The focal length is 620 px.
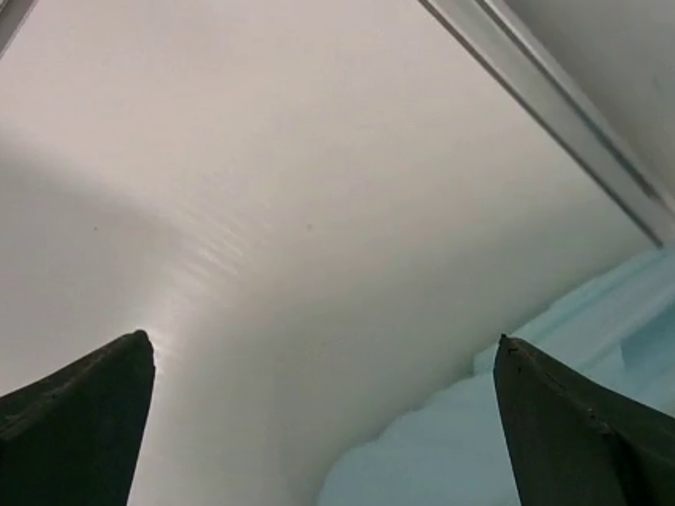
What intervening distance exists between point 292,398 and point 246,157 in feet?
0.349

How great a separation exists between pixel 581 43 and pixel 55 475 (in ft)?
1.250

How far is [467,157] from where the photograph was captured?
0.329 meters

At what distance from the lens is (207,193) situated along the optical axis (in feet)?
0.815

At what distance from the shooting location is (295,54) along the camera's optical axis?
27.0cm

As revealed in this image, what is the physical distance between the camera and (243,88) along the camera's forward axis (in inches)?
10.09

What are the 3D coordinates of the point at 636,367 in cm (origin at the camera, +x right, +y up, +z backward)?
(13.2, -5.0, -26.4)

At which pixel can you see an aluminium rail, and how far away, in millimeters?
(506, 47), 350 millimeters

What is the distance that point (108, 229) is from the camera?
8.95 inches

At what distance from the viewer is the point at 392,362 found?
0.302 metres

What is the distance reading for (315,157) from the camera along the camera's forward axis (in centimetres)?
27.6

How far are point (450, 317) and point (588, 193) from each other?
5.50 inches

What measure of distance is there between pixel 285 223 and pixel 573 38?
23.3 centimetres

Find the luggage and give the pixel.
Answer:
(661, 398)

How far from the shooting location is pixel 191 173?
0.245 meters

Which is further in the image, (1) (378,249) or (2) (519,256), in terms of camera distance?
(2) (519,256)

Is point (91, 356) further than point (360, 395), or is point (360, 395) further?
point (360, 395)

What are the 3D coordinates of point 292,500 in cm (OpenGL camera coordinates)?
(-2.0, -11.1, -27.1)

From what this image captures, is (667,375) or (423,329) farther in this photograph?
(423,329)
